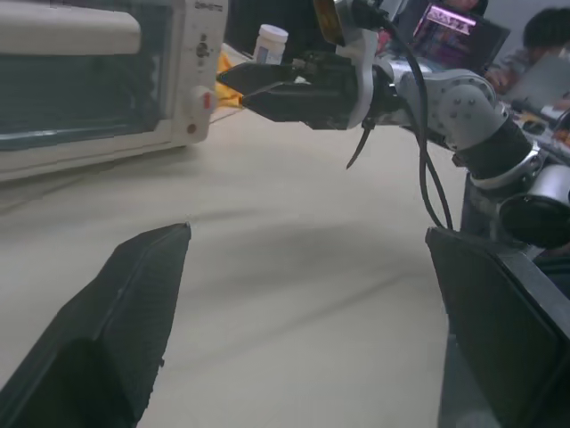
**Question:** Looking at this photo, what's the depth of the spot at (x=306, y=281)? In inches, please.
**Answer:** 13.0 inches.

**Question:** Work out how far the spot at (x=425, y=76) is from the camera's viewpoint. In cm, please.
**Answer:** 32.7 centimeters.

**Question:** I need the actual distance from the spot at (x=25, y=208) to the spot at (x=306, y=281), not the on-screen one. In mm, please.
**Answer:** 261 millimeters.

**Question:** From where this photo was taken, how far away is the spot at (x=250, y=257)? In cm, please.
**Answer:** 33.4 centimeters.

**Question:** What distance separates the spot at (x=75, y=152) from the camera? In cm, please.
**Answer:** 34.4 centimeters.

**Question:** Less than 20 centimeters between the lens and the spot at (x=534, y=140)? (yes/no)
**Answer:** No.

